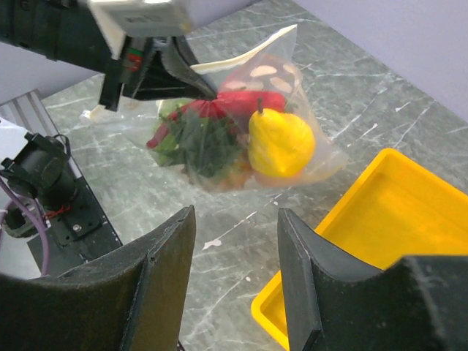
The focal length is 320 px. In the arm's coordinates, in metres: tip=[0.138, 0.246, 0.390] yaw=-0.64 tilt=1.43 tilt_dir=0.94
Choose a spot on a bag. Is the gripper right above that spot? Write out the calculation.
Bag: at (240, 142)
Where the gripper would land: (251, 322)
Offset right in the image ≈ -0.007 m
Offset up in the image ≈ 0.144 m
Image right, in the arm's axes = (cos(yaw), sin(yaw)) = (cos(-0.64), sin(-0.64)) = (0.802, -0.597)
Image up, in the arm's axes = (-sin(yaw), cos(yaw)) = (0.597, 0.802)
Move = offset right × image right + offset up × image up = -0.007 × (0.802, -0.597) + 0.144 × (0.597, 0.802) = (0.080, 0.120) m
Target = tip + move = (0.138, 0.246) + (0.080, 0.120) = (0.218, 0.366) m
Length of the move = √(0.080² + 0.120²) = 0.144 m
Lined up (within 0.02 m)? 0.144 ≥ 0.02, so no
